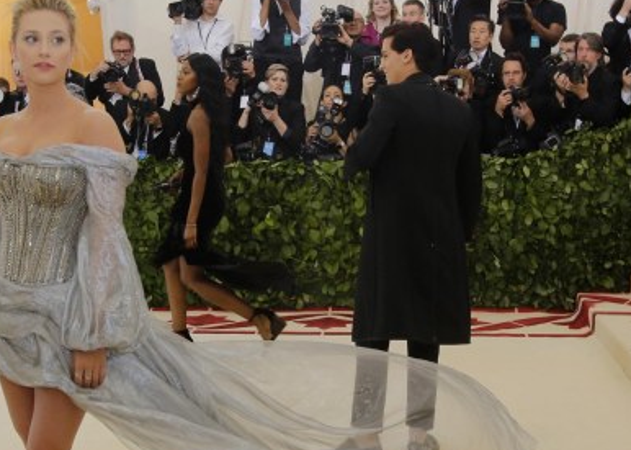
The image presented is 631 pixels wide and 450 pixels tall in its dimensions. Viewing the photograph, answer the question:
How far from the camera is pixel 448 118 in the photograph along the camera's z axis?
433cm

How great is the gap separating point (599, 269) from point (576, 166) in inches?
29.2

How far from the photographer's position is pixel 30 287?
2.86 meters

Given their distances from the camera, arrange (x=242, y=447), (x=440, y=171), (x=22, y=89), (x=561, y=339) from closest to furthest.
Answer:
(x=242, y=447)
(x=440, y=171)
(x=561, y=339)
(x=22, y=89)

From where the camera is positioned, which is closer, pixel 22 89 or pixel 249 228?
pixel 249 228

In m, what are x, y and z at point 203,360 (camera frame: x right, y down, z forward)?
(-0.32, 0.39, 3.17)

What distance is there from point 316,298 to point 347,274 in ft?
0.93

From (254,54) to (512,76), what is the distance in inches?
85.9

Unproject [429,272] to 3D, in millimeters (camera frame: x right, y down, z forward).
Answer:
(438, 185, 4385)

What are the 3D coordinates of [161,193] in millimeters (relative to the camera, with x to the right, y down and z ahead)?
(-1091, -220, 7906)

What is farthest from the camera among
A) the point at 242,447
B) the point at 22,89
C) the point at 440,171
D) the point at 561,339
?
the point at 22,89

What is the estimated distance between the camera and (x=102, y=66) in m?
8.71

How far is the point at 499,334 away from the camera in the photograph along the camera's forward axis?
23.1ft

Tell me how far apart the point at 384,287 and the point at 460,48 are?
4903mm

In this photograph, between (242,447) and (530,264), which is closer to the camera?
(242,447)

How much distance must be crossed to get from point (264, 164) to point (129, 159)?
4820mm

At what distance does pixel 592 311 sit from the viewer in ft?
23.6

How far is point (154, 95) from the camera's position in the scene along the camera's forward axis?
8.53 m

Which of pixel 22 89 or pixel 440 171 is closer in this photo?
pixel 440 171

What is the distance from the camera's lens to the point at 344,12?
29.7ft

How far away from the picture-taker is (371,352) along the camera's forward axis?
11.2ft

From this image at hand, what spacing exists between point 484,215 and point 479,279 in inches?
17.4

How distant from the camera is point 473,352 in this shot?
21.5 ft
